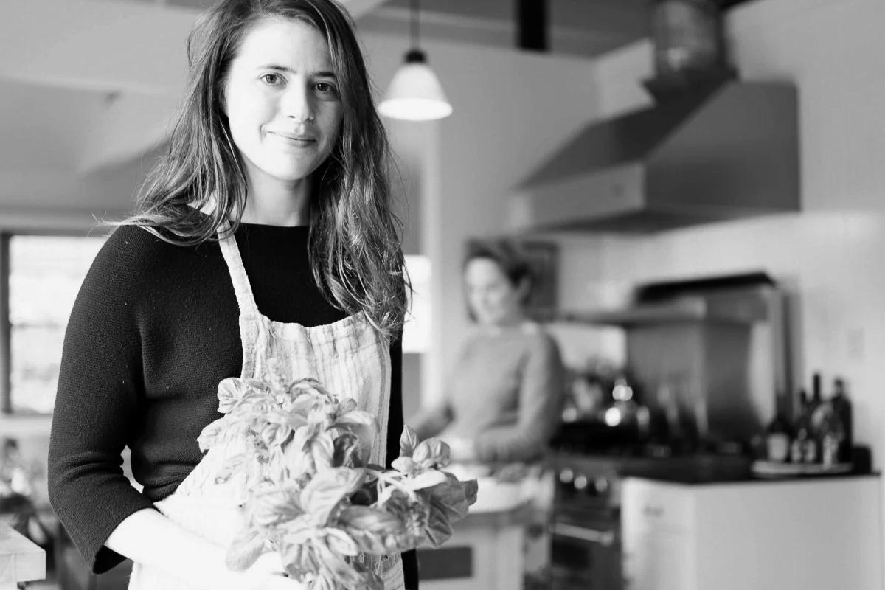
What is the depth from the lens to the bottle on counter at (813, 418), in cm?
406.2
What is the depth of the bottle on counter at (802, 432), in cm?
406.2
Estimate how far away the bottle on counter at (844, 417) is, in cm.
402.3
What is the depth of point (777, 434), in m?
4.105
